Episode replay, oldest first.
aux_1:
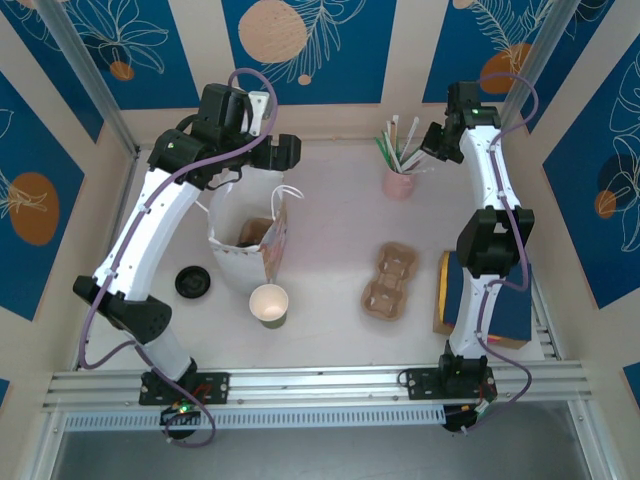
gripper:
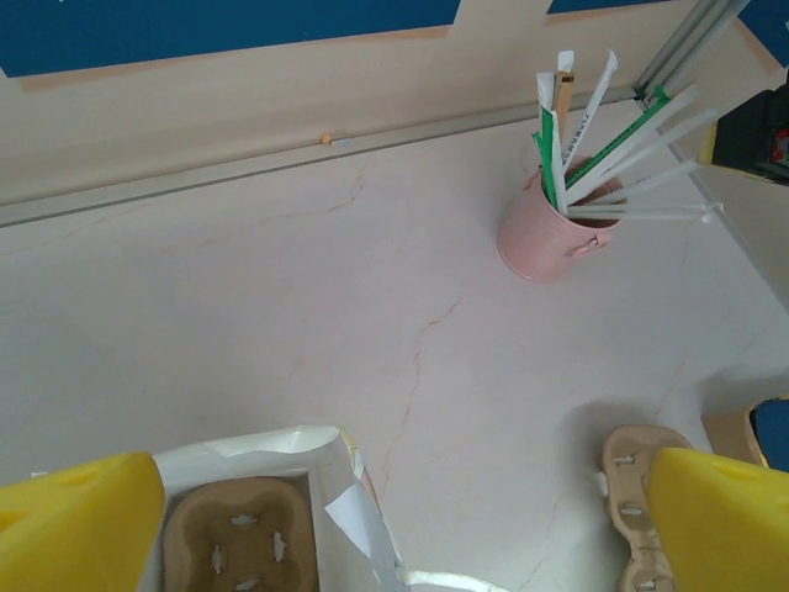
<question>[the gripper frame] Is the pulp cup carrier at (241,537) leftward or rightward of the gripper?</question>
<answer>Left</answer>
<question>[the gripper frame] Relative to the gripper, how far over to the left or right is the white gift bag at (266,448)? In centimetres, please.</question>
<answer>Left 5.2 centimetres</answer>
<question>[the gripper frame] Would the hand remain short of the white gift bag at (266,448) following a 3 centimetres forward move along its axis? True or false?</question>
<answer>True</answer>
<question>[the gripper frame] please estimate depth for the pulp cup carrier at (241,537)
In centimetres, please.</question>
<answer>39.5 centimetres</answer>
